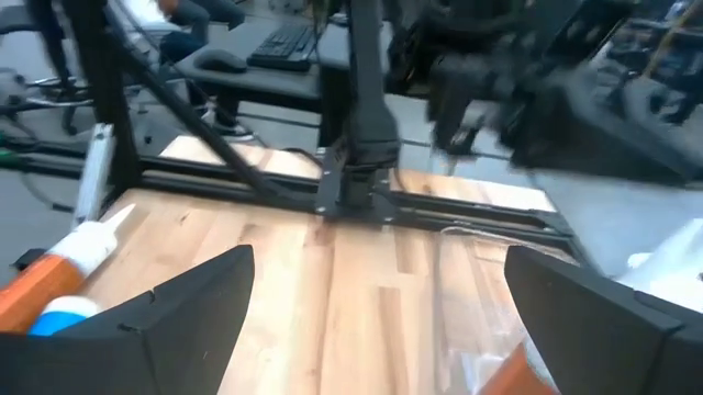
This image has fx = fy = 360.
Give me the fingertip distance to the orange tube at (49, 280). [inches]

Around 16 inches, I'd say.

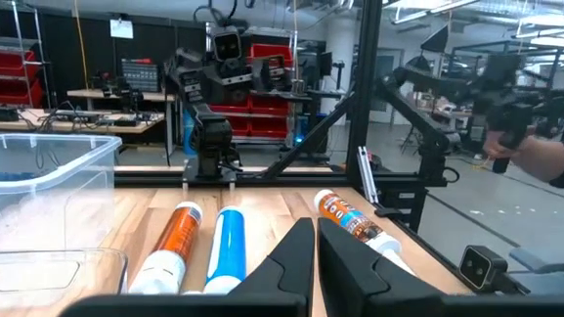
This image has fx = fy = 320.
Give me the fingertip distance to the blue tube at (227, 274). [inches]

Around 10 inches, I'd say.

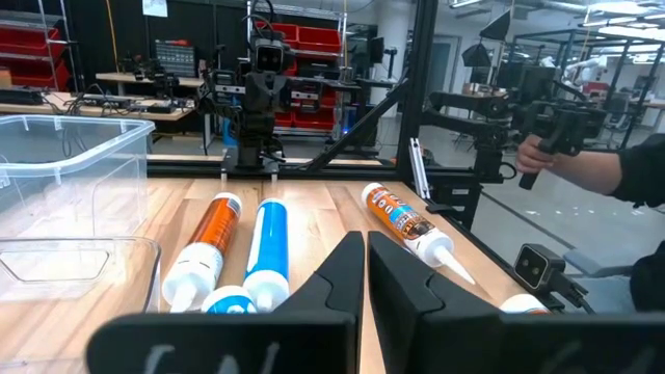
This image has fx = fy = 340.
Give me the fingertip distance to the white nozzle at (444, 256). [inches]

Around 14 inches, I'd say.

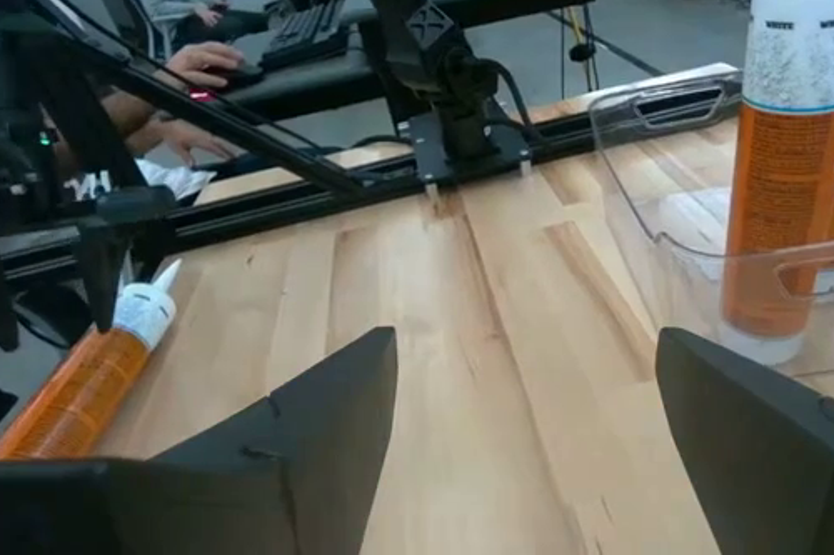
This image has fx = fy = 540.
Give me the fingertip distance to the tube at (55, 430). [inches]

Around 15 inches, I'd say.

